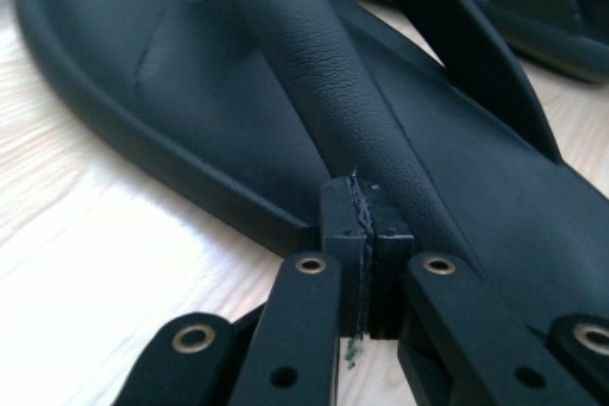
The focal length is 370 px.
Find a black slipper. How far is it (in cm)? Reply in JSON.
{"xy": [205, 82], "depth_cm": 14.0}
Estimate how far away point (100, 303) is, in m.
0.11
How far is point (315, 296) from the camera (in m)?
0.07
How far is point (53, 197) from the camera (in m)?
0.12
